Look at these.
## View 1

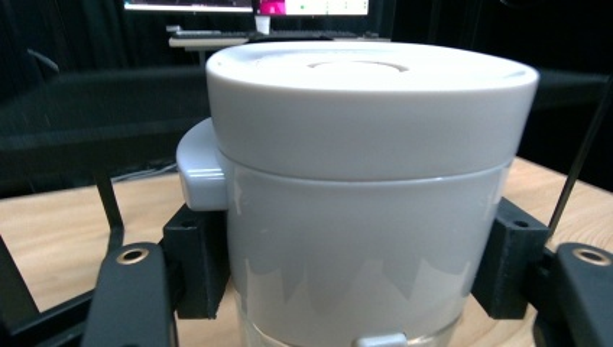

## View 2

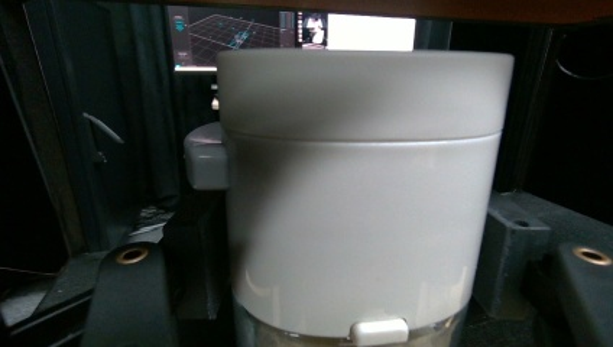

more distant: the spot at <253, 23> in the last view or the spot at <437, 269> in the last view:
the spot at <253, 23> in the last view
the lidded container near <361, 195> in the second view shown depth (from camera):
59 mm
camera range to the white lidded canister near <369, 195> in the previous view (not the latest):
57 mm
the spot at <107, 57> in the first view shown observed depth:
1628 mm
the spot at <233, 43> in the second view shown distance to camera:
1589 mm
